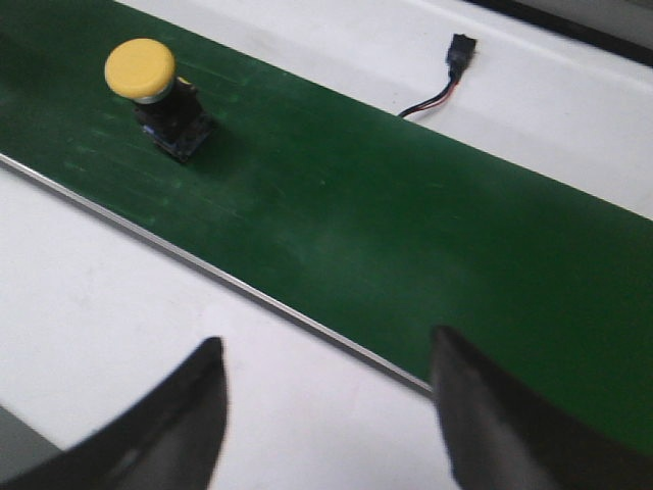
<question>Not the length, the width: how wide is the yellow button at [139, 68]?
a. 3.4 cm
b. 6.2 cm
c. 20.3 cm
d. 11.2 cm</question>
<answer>a</answer>
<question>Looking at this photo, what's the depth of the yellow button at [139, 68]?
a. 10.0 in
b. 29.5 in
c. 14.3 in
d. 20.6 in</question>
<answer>a</answer>
